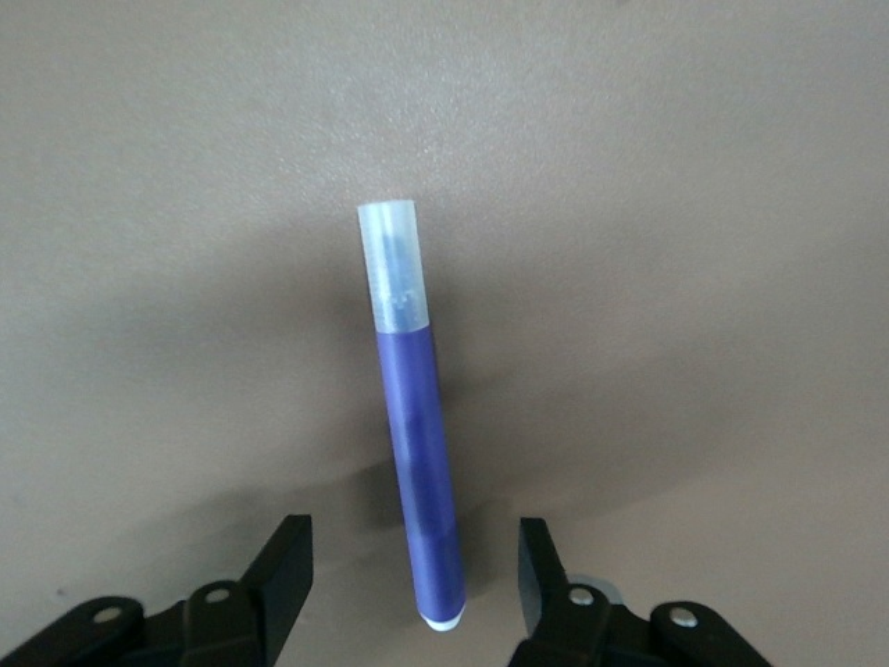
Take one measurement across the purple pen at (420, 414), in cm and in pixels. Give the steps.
Real size ≈ 1.5 cm
Endpoints: (389, 419), (440, 412)
Size in pixels = √((440 − 389)² + (419 − 412)²) = 51 px
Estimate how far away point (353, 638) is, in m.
0.18
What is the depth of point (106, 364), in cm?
15.0
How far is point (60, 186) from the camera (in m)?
0.14
